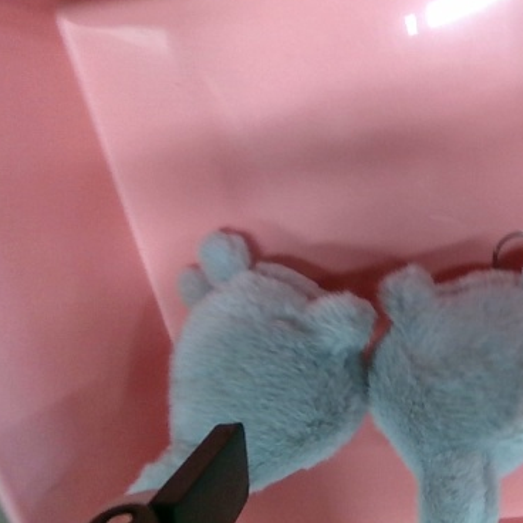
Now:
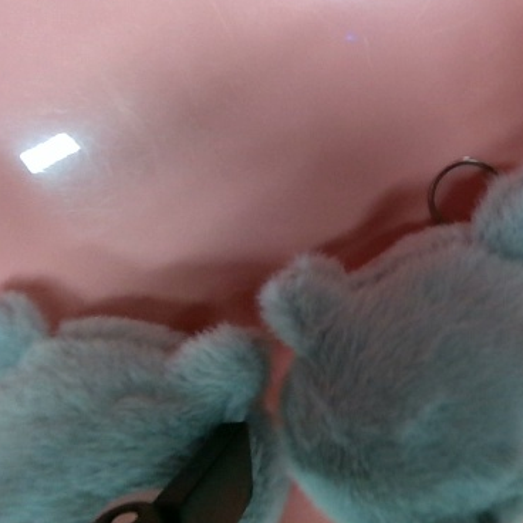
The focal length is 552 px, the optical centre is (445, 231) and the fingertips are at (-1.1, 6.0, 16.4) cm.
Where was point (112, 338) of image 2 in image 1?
[282, 281]
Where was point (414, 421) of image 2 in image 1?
[459, 380]
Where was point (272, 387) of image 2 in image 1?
[368, 343]
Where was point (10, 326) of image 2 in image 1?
[231, 256]
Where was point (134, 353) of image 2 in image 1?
[291, 294]
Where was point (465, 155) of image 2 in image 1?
out of view
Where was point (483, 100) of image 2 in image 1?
out of view
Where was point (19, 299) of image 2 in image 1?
[239, 240]
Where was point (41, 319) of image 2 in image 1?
[248, 256]
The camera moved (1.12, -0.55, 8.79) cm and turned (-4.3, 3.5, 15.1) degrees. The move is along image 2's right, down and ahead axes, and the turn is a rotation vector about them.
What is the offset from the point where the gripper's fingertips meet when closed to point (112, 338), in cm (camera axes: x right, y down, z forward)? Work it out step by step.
Match in image 1: (282, 281)
Lens distortion: small
Without the rotation = (282, 281) rotated by (4.3, -3.5, -15.1) degrees = (260, 286)
Disparity in x = 260 - 112 = 148 px
Pixels from centre = 260 - 445 = -185 px
Depth = (focal length × move right - pixels from centre × move ahead) / disparity = (552 × 1.12 - (-185) × 8.79) / 148 = (618.24 - (-1626.15)) / 148 = 2244.39 / 148 = 15.2 cm
Right of the camera = (x - centre x) × depth / focal length = (112 - 445) × 15.2 / 552 = -9.2 cm
Down from the camera = (y - centre y) × depth / focal length = (338 - 231) × 15.2 / 552 = 2.9 cm
From the fingertips = (right, down, depth) - fingertips = (-9.2, 2.9, 15.2) - (-1.1, 6.0, 16.4) = (-8.1, -3.1, -1.2) cm
Is that point where the fingertips would close? no
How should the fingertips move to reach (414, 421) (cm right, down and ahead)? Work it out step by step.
Match in image 1: (459, 380)
Lens distortion: small
Without the rotation = (459, 380) rotated by (4.3, -3.5, -15.1) degrees = (458, 332)
Disparity in y = 332 - 421 = -89 px
Pixels from centre = 332 - 231 = 101 px
Depth = (focal length × move down - pixels from centre × move ahead) / disparity = (552 × (-0.55) - 101 × 8.79) / (-89) = (-303.6 - 887.79) / (-89) = -1191.39 / (-89) = 13.4 cm
Right of the camera = (x - centre x) × depth / focal length = (414 - 445) × 13.4 / 552 = -0.8 cm
Down from the camera = (y - centre y) × depth / focal length = (421 - 231) × 13.4 / 552 = 4.6 cm
From the fingertips = (right, down, depth) - fingertips = (-0.8, 4.6, 13.4) - (-1.1, 6.0, 16.4) = (0.3, -1.4, -3.0) cm
Is that point where the fingertips would close? maybe
